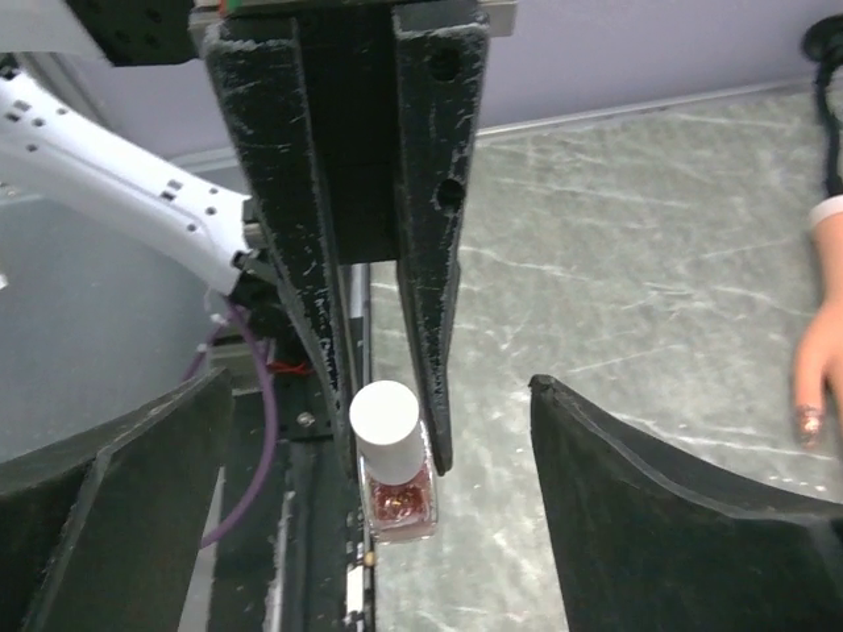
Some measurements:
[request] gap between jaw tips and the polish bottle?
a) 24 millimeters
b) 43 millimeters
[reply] a
